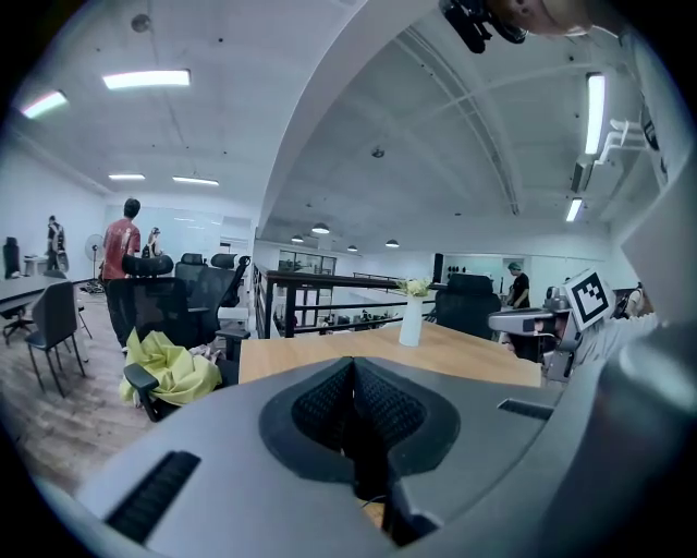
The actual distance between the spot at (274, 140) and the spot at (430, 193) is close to 3.76 m.
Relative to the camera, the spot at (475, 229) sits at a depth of 4.36 m.
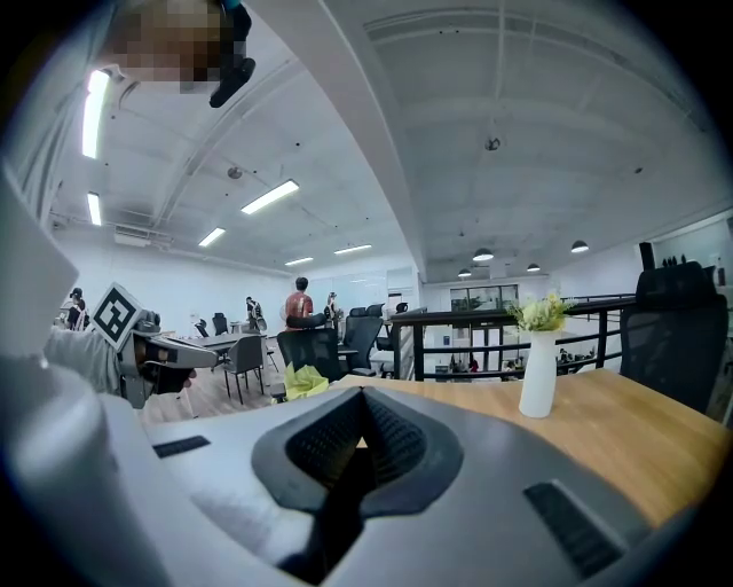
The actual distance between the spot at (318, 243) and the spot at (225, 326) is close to 4.06 m.
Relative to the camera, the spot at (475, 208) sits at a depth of 3.46 m.
